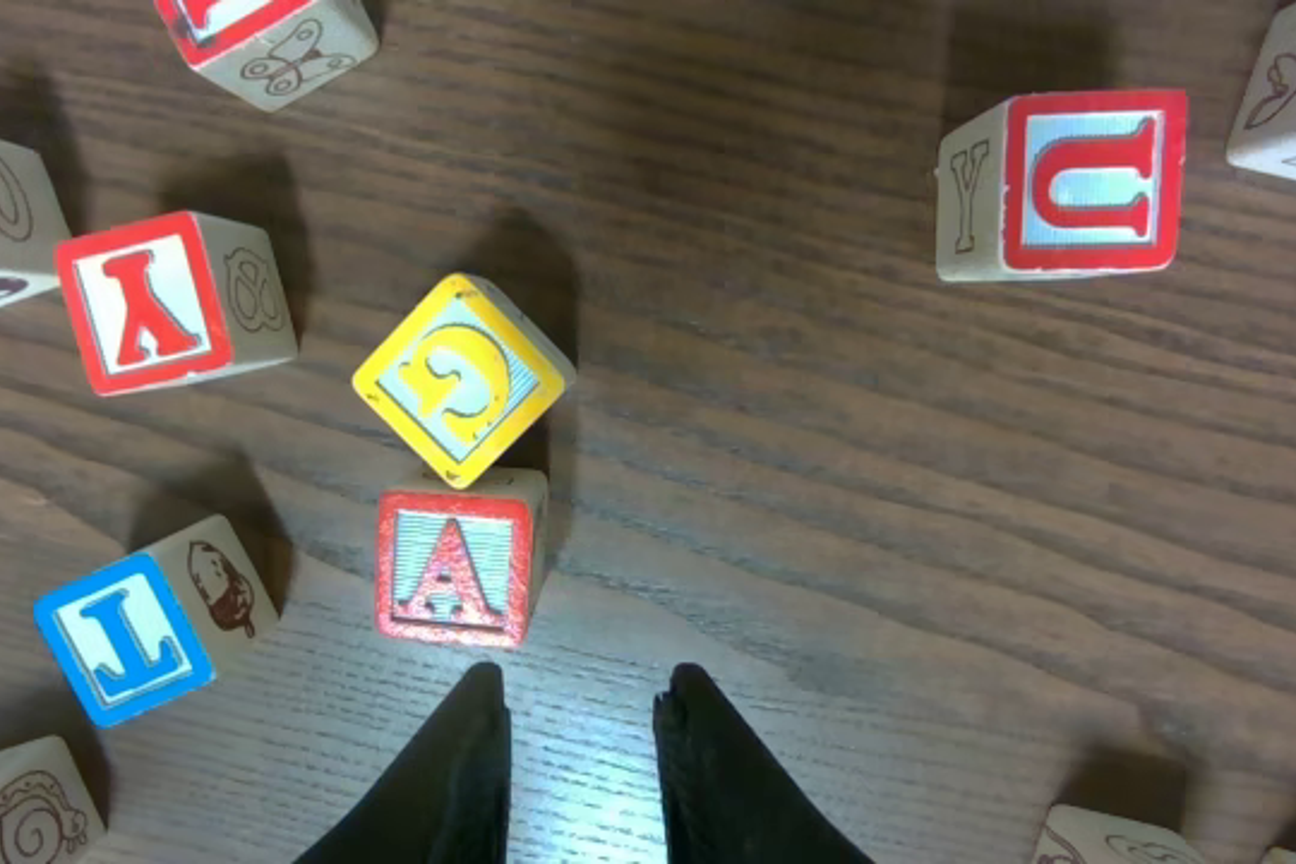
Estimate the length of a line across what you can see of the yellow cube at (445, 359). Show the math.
True size ≈ 3.0 cm
Edge pixels: (406, 319), (519, 433)
Size in pixels = sqrt((519 - 406)^2 + (433 - 319)^2) = 161 px
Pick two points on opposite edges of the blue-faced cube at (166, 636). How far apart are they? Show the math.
True size ≈ 3.0 cm
Edge pixels: (127, 556), (192, 690)
Size in pixels = sqrt((192 - 127)^2 + (690 - 556)^2) = 149 px
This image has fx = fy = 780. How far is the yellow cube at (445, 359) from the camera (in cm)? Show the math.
Distance = focal length * true size / size in pixels = 780 * 3.0 / 161 = 14.5 cm
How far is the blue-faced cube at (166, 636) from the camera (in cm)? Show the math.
Distance = focal length * true size / size in pixels = 780 * 3.0 / 149 = 15.7 cm
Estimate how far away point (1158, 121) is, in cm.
13.1
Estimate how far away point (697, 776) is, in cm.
7.0
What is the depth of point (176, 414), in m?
0.18
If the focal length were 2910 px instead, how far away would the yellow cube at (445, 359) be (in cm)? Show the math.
Distance = focal length * true size / size in pixels = 2910 * 3.0 / 161 = 54.2 cm
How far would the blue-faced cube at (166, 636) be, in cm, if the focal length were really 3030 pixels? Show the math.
Distance = focal length * true size / size in pixels = 3030 * 3.0 / 149 = 61.0 cm
